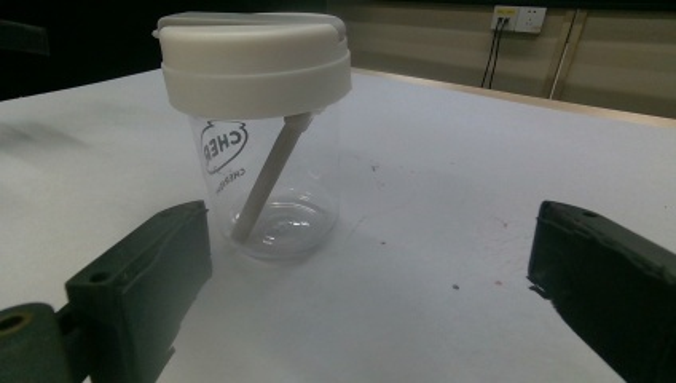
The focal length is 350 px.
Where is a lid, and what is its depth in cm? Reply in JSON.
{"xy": [254, 66], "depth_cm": 12.3}
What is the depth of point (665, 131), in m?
0.361
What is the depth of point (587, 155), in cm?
31.8
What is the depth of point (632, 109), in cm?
125.3
